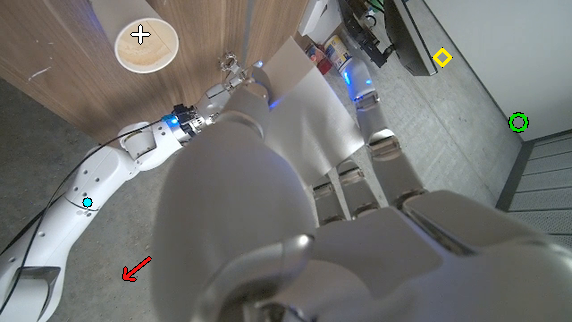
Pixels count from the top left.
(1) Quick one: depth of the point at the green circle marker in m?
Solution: 1.747
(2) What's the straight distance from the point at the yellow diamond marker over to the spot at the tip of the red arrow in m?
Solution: 2.474
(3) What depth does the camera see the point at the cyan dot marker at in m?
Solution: 0.387
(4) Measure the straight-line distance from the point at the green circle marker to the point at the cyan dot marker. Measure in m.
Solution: 2.823
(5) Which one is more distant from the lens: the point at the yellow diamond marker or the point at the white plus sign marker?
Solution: point at the yellow diamond marker
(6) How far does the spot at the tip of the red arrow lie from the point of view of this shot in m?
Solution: 0.701
